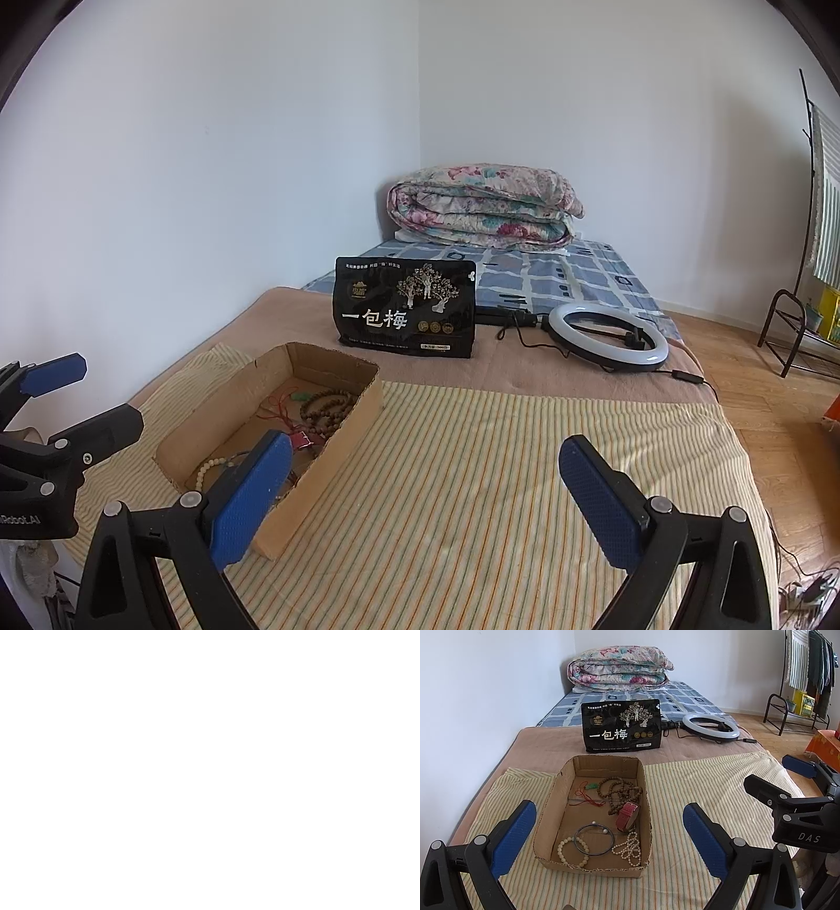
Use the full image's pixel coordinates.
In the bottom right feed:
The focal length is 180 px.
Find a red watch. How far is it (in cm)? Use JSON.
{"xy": [627, 816], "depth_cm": 28.0}
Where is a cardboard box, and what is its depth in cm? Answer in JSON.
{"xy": [643, 789], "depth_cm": 33.7}
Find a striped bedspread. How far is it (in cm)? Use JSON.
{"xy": [694, 783], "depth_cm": 40.1}
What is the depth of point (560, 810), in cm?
34.0
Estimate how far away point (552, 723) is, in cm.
79.6
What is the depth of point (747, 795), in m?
0.342
